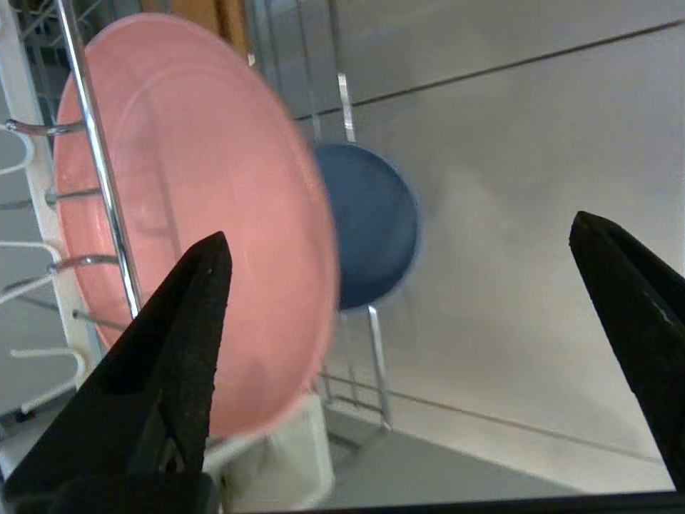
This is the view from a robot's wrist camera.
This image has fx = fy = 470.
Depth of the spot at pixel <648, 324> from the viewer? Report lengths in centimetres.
~8.7 centimetres
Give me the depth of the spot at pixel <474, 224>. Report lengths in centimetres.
~40.6 centimetres
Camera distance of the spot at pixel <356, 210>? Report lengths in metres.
~0.343 metres
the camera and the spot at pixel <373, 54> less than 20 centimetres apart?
no
